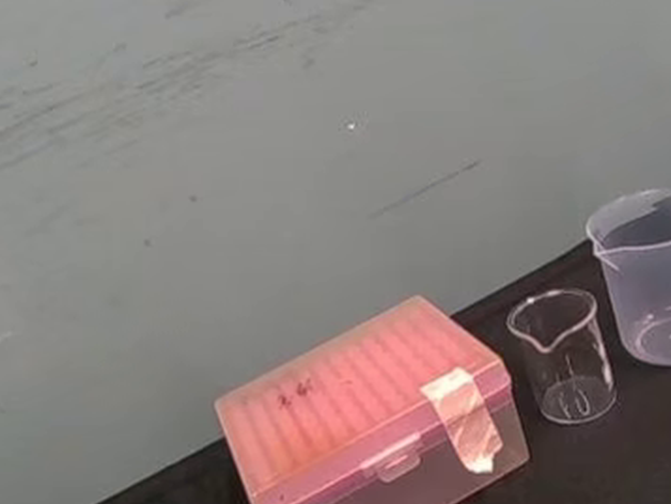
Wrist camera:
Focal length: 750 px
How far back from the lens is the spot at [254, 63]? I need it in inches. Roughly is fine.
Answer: That's 25 inches.
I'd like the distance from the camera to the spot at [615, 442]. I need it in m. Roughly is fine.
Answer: It's roughly 0.32 meters from the lens.
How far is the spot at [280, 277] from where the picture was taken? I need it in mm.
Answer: 690 millimeters, roughly.
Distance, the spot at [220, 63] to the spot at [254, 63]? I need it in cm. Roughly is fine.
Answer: Around 3 centimeters.
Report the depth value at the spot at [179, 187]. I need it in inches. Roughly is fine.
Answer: 25 inches or so.
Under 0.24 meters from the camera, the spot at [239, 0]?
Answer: no
